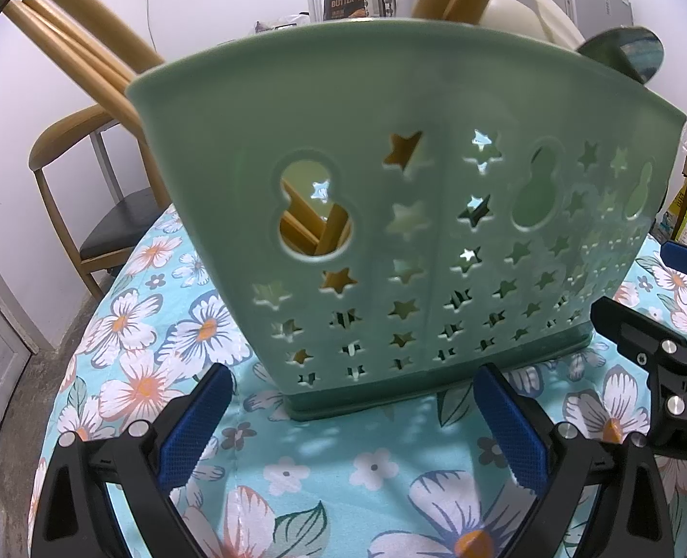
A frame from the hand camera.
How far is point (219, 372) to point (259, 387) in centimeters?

Roughly 3.9 cm

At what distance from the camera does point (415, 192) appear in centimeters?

Roughly 6.3 cm

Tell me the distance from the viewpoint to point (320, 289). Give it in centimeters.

Roughly 8.0 cm

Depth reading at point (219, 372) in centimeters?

Roughly 10.7 cm

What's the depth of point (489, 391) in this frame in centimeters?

Roughly 9.5 cm

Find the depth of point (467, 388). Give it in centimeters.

Roughly 12.5 cm

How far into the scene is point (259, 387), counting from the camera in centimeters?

Roughly 14.1 cm

